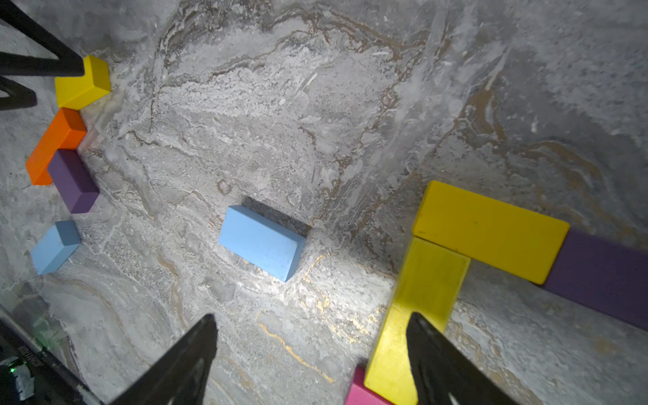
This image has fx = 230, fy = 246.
### Robot, how far are your fingertips from the yellow block @ 82,90?
A) 92 millimeters
B) 535 millimeters
C) 297 millimeters
D) 165 millimeters
C

### Is the pointing axis of your fingers within 50 millimeters of the light blue block @ 268,245?
A) No
B) Yes
B

### For alignment with the purple block @ 66,169, would you move the gripper left or right?
A) right
B) left
B

### Give the along-axis distance from the fingertip plane to the orange block @ 66,131.
A) 57 millimeters
B) 169 millimeters
C) 98 millimeters
D) 291 millimeters
B

### Compute the x-y correction (end-effector frame, no approach) needed to point the gripper at the orange block @ 66,131.
A) right by 253 millimeters, then down by 42 millimeters
B) left by 253 millimeters, then down by 42 millimeters
C) right by 253 millimeters, then up by 42 millimeters
D) left by 253 millimeters, then up by 42 millimeters
D

### 64 millimeters forward along the gripper axis — would that still leave it short of the purple block @ 66,169?
A) No
B) Yes
B

### Along the gripper's pointing direction, would the light blue block @ 268,245 lie beyond a 40 millimeters advance?
A) Yes
B) No
A

